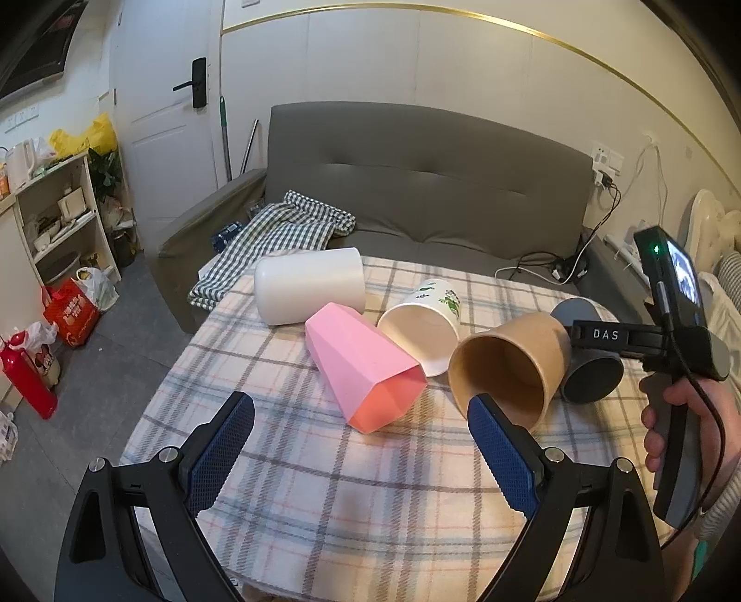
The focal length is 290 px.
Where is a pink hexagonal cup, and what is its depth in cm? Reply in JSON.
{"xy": [374, 379], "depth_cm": 17.1}
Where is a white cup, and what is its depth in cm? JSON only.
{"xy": [294, 285], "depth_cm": 25.1}
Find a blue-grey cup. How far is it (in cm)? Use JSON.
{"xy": [593, 377], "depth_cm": 23.1}
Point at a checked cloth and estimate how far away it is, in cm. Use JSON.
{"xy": [279, 235], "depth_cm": 76.0}
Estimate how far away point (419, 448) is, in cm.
19.6
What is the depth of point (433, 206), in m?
0.854
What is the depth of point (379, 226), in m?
0.928
